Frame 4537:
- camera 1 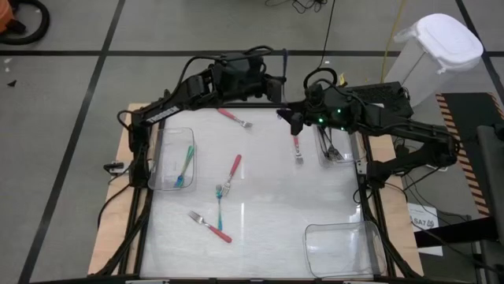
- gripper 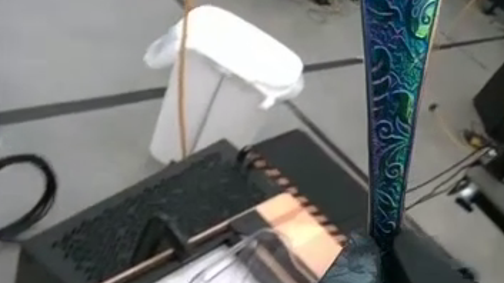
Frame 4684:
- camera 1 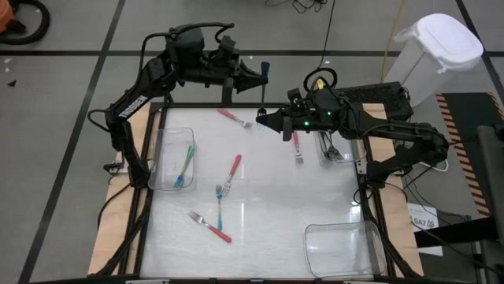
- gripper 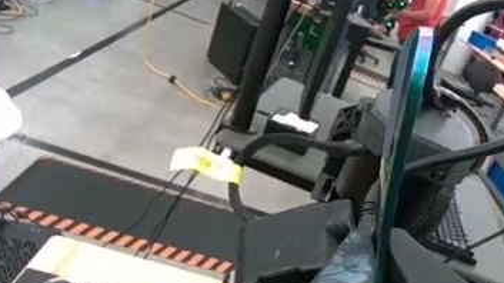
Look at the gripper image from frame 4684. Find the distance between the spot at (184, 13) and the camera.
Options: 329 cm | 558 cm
558 cm

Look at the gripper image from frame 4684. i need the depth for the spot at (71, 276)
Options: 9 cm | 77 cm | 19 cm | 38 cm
77 cm

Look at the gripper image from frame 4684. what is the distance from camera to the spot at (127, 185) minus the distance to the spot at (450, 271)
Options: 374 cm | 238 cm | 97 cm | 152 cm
238 cm

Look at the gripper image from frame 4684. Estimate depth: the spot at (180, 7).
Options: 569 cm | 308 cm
569 cm

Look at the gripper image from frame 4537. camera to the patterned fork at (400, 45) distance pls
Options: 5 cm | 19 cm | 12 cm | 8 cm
8 cm

